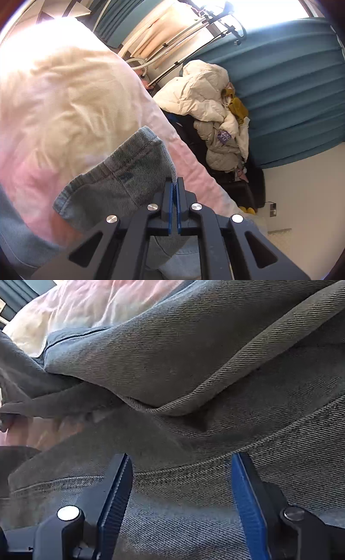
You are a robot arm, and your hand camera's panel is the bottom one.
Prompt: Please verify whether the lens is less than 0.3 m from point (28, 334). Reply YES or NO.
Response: NO

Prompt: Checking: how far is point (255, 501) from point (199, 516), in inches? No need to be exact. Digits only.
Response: 3

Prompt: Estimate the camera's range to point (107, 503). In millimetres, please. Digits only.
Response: 93

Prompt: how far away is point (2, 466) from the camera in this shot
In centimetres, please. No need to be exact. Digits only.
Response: 29

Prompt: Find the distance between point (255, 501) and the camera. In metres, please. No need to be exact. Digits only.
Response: 0.09

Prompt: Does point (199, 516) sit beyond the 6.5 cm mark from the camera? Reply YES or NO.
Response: YES

